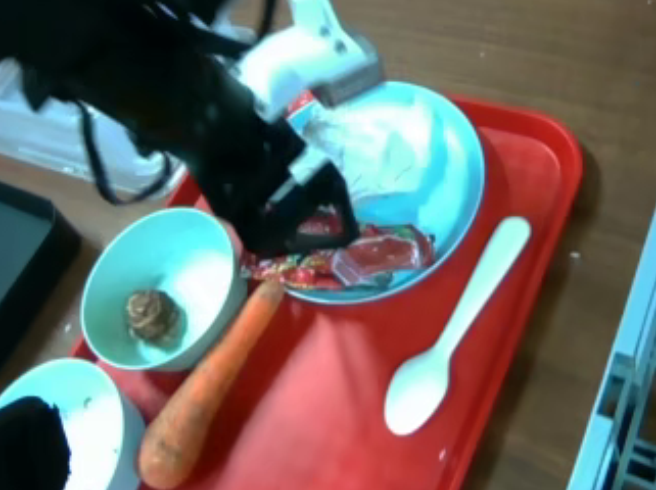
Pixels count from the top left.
Am I to the right of the red tray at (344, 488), meaning I should slide left? Write 1 for yes and 0 for no.
1
how far away is the red tray from the camera in this shot
38.9cm
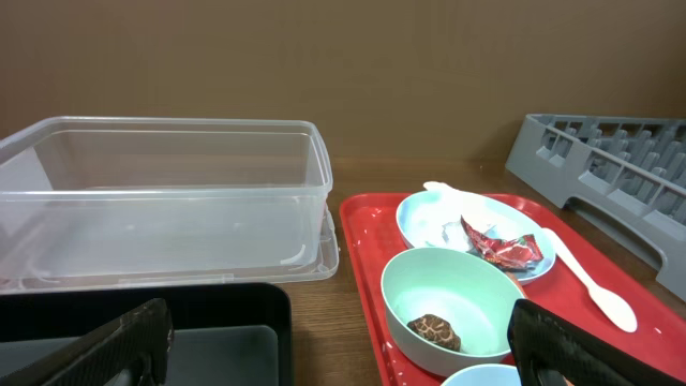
Am I to the right of the red tray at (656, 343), meaning I should slide left? Write 1 for yes and 0 for no.
0
how far away is the red tray from the camera in this shot
31.2cm
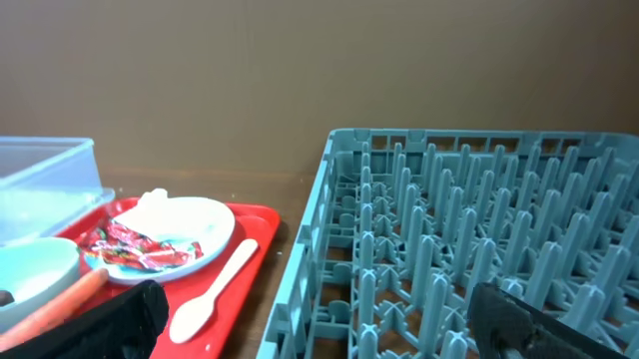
Am I to the right of the red tray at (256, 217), meaning I should slide left? Write 1 for yes and 0 for no.
1
how far away is the red tray from the camera in this shot
49.1cm
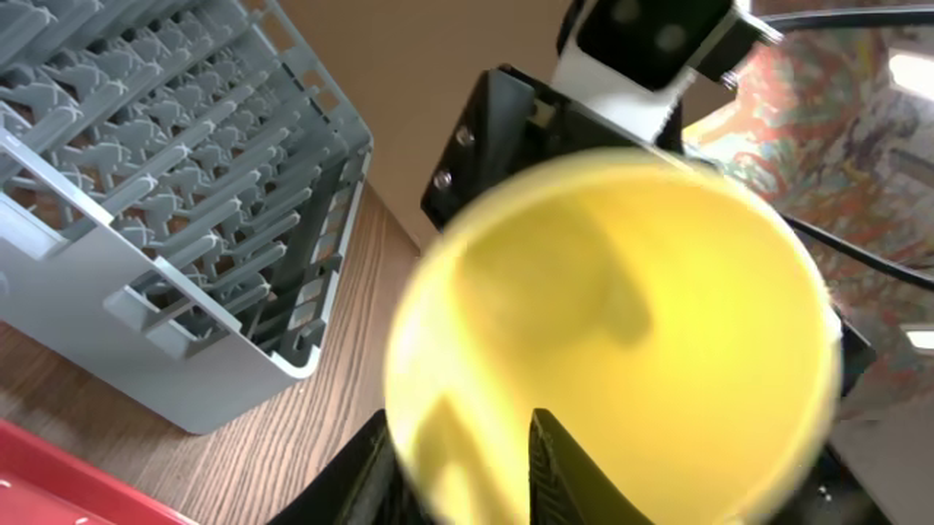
Am I to the right of the red tray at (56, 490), meaning I should slide left? Write 1 for yes and 0 for no.
1
how far away is the red tray from the camera in this shot
25.7cm
